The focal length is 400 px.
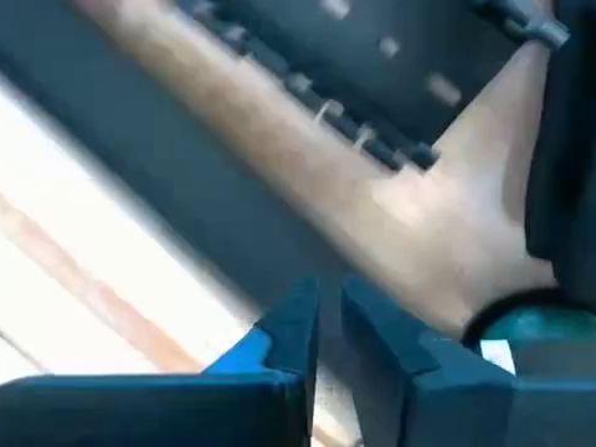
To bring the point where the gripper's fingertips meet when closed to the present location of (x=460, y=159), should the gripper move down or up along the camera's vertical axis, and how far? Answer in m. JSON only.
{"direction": "up", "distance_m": 0.044}

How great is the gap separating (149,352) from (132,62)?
0.543 feet

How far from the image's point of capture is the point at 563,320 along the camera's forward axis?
0.515 feet

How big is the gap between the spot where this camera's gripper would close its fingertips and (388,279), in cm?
8.2

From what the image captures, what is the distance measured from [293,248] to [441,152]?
7.8 centimetres

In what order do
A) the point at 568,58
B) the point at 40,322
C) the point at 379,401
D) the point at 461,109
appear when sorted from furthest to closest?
the point at 40,322 > the point at 461,109 > the point at 568,58 > the point at 379,401

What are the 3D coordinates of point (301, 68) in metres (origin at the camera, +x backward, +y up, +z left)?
(-0.162, 0.062, -0.001)

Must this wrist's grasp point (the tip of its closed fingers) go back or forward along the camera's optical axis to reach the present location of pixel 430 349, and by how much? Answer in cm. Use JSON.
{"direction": "back", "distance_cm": 4.4}

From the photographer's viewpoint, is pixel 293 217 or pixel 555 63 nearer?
pixel 555 63

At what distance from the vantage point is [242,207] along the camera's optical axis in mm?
191

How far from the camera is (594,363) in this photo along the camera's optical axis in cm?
14.0

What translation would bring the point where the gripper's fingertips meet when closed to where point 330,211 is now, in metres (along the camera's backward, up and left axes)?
(-0.071, 0.024, -0.005)

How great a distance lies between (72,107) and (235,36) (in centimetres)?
9.3

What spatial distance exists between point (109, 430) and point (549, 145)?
0.500 ft

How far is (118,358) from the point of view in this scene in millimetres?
255

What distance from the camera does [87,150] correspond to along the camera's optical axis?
0.665 ft

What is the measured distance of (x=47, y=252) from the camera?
237mm

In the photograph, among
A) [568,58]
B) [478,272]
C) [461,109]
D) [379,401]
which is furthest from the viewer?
[478,272]

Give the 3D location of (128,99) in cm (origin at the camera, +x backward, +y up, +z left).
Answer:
(-18.6, 5.8, 7.9)

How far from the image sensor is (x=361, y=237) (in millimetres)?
181

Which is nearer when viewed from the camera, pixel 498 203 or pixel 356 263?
pixel 498 203

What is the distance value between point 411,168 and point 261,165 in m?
0.07

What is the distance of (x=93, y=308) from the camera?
0.24 metres

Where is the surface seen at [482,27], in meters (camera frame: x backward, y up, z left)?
(-0.139, 0.068, -0.064)

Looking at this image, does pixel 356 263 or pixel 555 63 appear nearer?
pixel 555 63

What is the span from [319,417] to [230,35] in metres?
0.20

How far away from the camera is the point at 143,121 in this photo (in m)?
0.19
